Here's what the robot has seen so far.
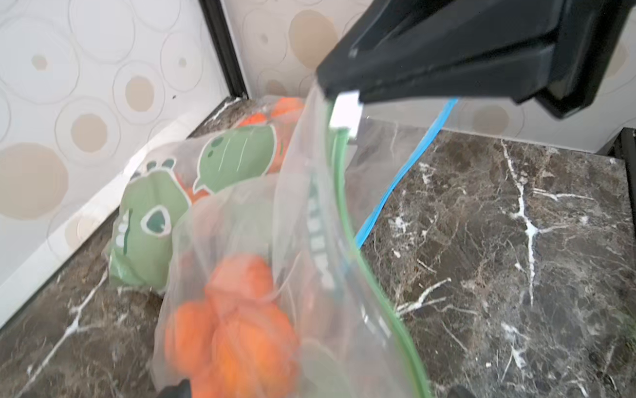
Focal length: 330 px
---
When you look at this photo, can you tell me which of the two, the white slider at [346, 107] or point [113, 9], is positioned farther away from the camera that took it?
point [113, 9]
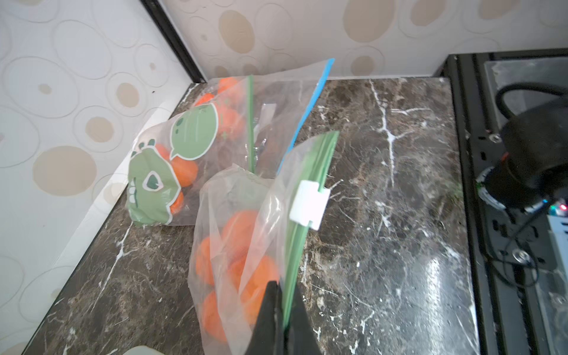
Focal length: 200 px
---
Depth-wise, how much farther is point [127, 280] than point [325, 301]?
9.2cm
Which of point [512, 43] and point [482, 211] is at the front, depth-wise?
point [482, 211]
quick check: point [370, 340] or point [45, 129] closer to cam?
point [370, 340]
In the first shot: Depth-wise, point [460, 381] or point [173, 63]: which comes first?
point [460, 381]
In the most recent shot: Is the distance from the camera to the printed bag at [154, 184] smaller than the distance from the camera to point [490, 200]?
no
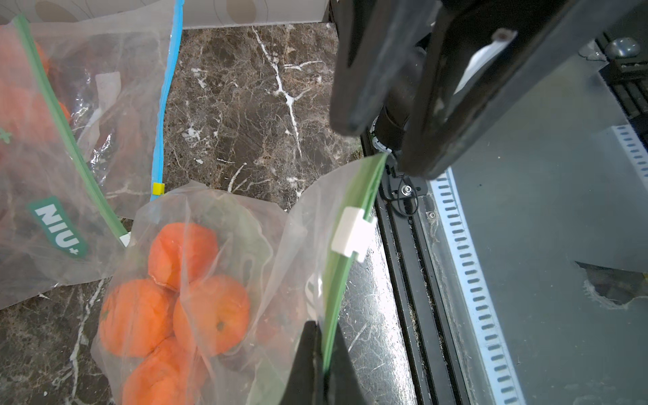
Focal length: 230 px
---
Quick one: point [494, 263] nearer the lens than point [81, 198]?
no
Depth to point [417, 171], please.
7.9cm
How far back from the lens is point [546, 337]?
30.2cm
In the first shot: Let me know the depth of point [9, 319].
44.1cm
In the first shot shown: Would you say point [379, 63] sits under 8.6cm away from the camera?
no
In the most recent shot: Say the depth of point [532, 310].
31.0cm
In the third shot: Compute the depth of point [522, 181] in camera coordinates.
36.5cm
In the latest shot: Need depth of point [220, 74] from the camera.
38.8cm
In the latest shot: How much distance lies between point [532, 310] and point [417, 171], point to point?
37.6cm
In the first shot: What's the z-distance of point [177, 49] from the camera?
64.1cm
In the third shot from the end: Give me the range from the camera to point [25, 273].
47.6cm
